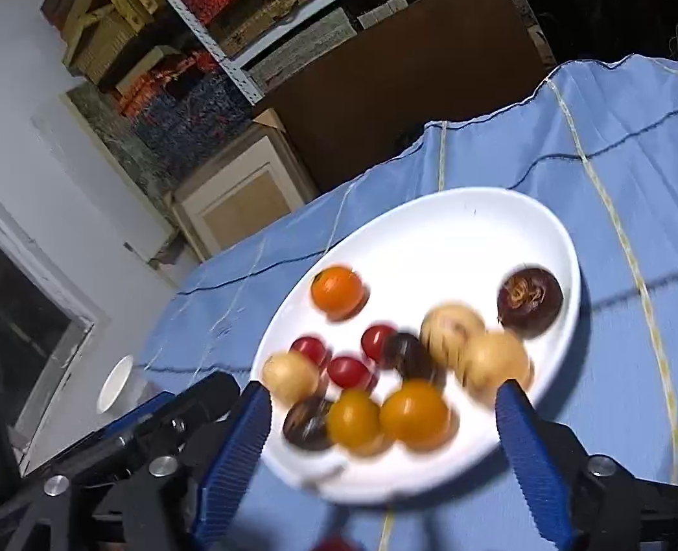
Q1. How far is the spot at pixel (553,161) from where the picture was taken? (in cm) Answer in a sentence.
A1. From the lens, the spot at pixel (553,161) is about 30.3 centimetres away.

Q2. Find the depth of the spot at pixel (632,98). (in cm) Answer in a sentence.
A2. Looking through the camera, the spot at pixel (632,98) is about 29.5 centimetres away.

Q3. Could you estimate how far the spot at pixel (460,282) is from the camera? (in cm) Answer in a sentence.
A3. The spot at pixel (460,282) has a depth from the camera of 28.5 centimetres.

